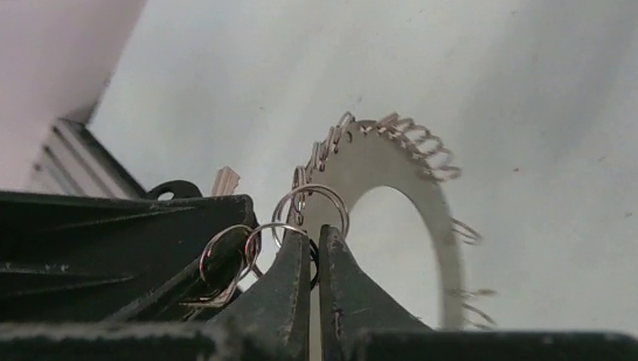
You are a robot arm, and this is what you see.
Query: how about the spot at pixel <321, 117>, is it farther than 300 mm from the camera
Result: yes
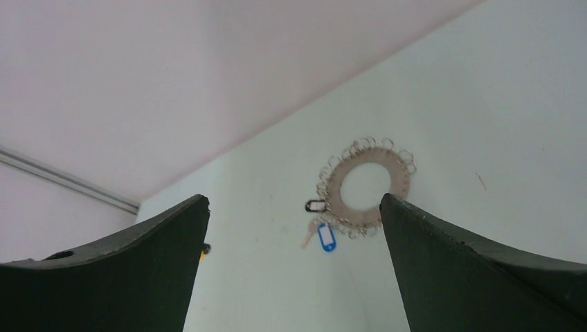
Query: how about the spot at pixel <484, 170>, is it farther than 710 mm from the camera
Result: no
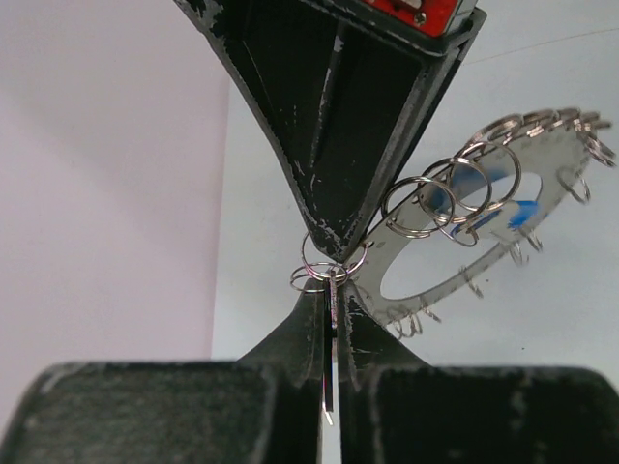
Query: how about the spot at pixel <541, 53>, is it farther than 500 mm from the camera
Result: no
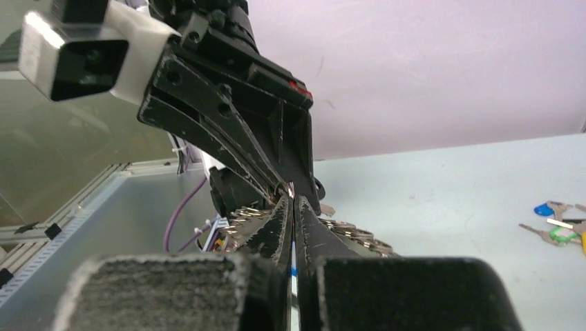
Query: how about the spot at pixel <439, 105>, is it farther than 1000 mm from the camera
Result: no
